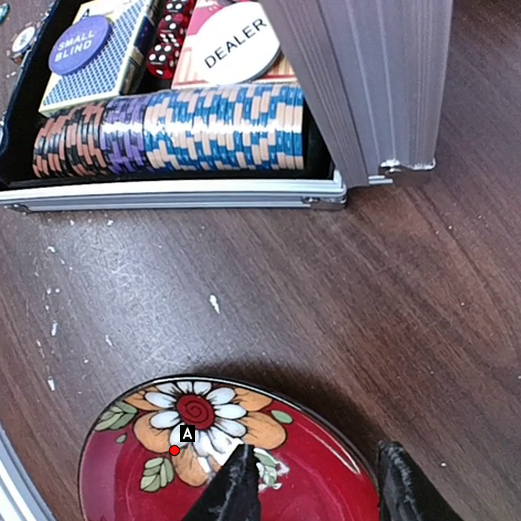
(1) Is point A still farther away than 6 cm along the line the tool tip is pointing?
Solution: no
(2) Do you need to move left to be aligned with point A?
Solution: yes
